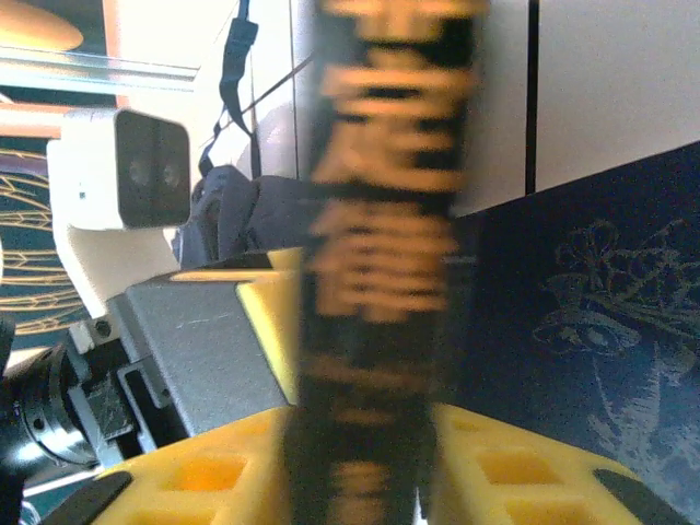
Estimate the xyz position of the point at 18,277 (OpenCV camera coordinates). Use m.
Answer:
(-0.478, 0.014, 0.617)

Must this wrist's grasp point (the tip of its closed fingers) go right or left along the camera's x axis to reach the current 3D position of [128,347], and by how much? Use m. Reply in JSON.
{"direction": "left", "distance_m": 0.068}

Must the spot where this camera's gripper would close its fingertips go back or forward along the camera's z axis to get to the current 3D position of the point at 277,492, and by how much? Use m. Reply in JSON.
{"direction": "back", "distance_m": 0.028}

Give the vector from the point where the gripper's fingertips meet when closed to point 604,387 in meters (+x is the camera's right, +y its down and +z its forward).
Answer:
(0.064, -0.003, 0.019)

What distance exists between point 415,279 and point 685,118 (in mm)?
84

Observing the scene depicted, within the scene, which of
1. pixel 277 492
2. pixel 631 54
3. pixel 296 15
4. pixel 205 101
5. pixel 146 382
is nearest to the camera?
pixel 277 492

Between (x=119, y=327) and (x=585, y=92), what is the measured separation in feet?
0.49

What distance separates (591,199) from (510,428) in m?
0.07

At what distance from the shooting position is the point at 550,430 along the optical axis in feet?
0.42

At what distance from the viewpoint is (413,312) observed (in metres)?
0.06

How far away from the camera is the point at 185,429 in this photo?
0.437ft

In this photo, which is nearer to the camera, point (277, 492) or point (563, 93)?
point (277, 492)

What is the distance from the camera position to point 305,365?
0.07m

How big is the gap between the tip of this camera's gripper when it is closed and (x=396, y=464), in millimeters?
24

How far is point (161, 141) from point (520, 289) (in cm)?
14.3

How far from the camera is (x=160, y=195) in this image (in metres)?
0.17

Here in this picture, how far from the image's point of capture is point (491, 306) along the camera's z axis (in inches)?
5.85

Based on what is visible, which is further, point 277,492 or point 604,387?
point 604,387

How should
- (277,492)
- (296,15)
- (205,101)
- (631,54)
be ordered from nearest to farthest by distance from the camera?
(277,492), (631,54), (296,15), (205,101)

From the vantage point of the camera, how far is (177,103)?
67.4cm

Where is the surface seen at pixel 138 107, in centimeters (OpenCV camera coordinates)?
(-32.3, -24.4, 65.6)

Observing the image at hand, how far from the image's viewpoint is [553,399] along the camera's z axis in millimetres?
126

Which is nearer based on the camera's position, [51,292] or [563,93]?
[563,93]

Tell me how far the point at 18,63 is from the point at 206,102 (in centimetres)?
25.6

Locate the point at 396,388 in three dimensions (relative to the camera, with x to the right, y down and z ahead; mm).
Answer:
(7, 19, 67)

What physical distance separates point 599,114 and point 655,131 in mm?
16

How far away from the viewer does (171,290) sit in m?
0.12
